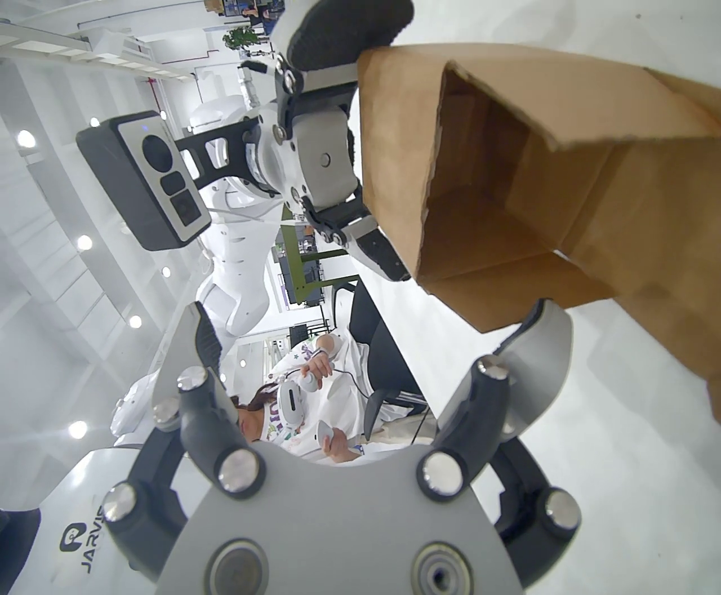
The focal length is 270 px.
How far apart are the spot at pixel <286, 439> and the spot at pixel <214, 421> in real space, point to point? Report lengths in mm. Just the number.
959
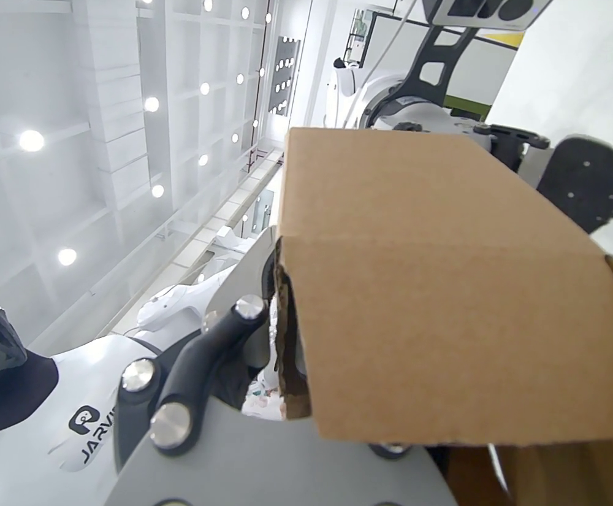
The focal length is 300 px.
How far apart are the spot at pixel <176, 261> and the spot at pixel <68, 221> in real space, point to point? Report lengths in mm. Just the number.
2071
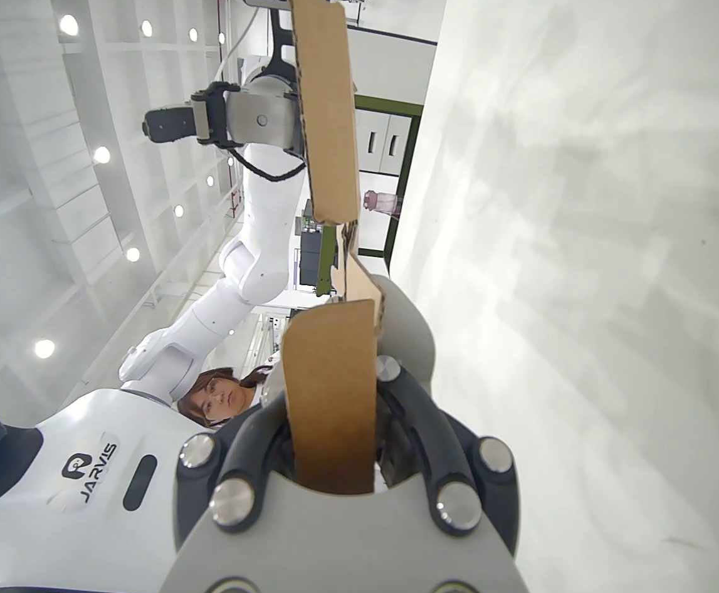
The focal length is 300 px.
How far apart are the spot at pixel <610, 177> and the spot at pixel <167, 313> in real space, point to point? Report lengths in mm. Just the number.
6397
